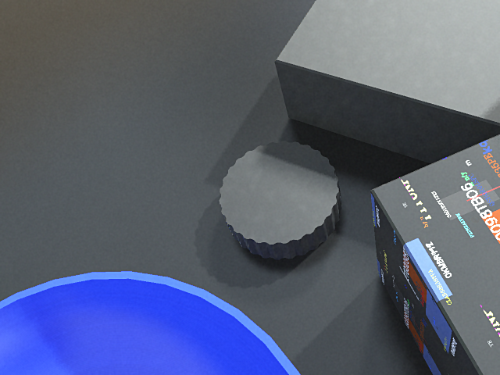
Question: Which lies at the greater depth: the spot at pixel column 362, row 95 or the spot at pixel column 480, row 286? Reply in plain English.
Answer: Between the spot at pixel column 362, row 95 and the spot at pixel column 480, row 286, the one lying at greater depth is the spot at pixel column 362, row 95.

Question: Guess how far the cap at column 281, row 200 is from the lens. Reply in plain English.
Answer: From the lens, the cap at column 281, row 200 is about 0.285 metres away.

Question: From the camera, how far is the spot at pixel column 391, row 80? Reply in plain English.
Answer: In this image, the depth of the spot at pixel column 391, row 80 is roughly 0.272 metres.

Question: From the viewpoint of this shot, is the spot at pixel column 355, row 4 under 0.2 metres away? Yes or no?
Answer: no

